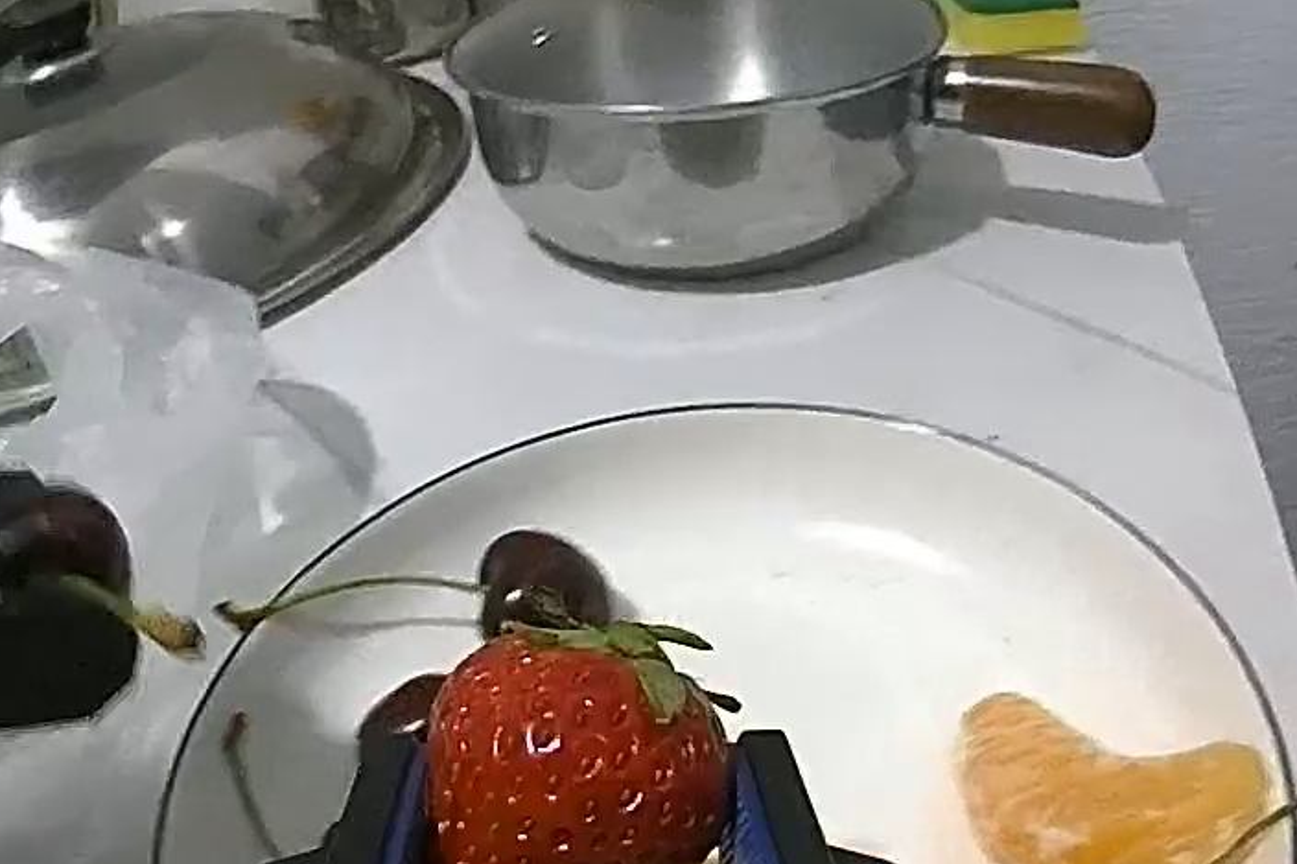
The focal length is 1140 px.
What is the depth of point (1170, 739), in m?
0.173
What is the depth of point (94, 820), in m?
0.204
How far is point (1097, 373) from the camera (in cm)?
29.4
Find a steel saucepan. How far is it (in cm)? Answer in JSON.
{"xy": [737, 120], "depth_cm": 30.2}
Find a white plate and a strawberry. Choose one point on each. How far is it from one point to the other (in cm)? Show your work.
White plate: pixel (870, 577), depth ≈ 22.8 cm
Strawberry: pixel (573, 759), depth ≈ 10.5 cm
Offset across the image ≈ 6.1 cm
Depth offset = 22.8 − 10.5 = 12.3 cm
Total distance = √(offset across the image² + depth offset²) = √(6.1² + 12.3²) = 13.7 cm
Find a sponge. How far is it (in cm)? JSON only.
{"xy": [993, 2], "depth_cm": 49.1}
